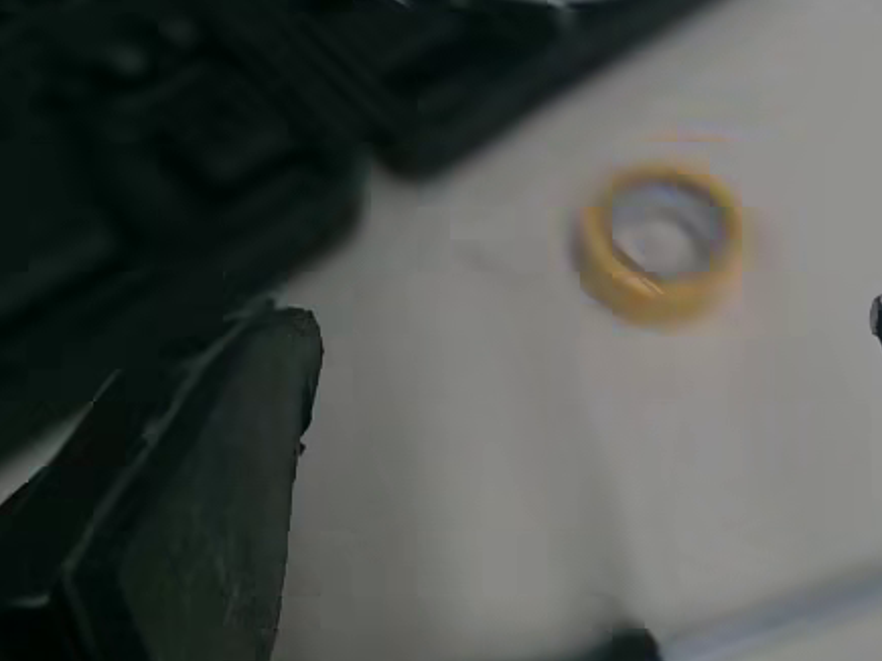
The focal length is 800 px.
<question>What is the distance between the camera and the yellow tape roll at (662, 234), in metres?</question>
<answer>About 0.231 m.</answer>
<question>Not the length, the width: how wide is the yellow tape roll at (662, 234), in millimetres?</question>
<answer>About 47 mm.</answer>
